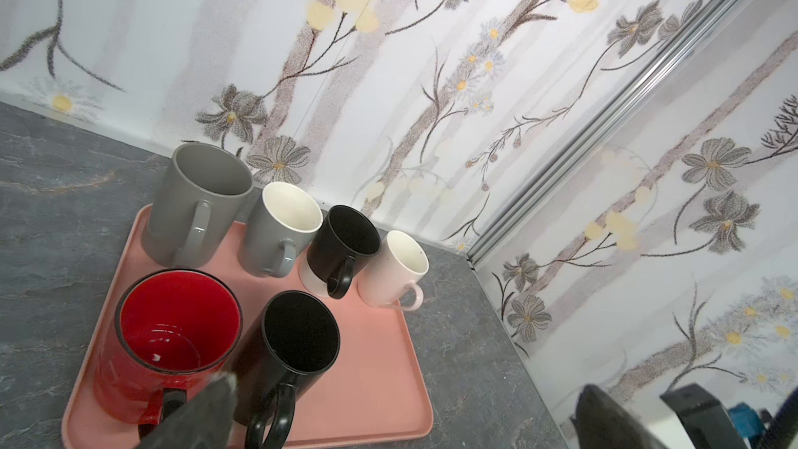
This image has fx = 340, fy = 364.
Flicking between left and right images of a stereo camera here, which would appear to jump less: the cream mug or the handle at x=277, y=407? the cream mug
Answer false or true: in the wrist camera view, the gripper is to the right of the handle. true
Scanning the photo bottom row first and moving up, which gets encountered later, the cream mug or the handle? the cream mug
